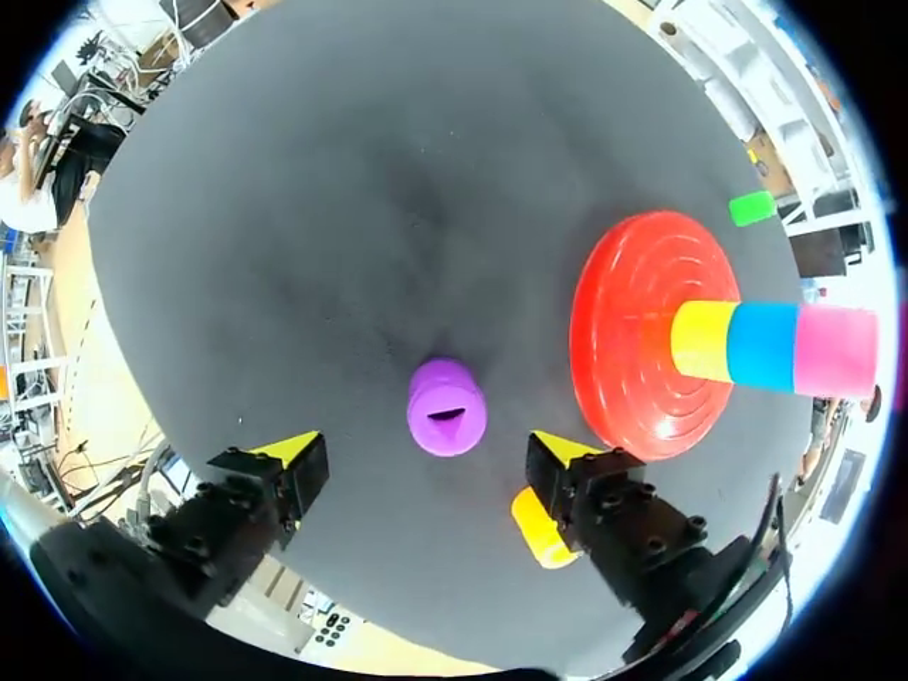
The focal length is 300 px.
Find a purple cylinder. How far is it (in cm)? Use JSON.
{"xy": [447, 406], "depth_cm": 10.7}
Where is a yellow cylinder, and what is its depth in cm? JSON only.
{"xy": [539, 527], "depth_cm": 13.0}
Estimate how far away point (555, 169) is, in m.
0.155
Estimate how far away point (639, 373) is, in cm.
13.8
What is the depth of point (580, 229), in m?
0.157
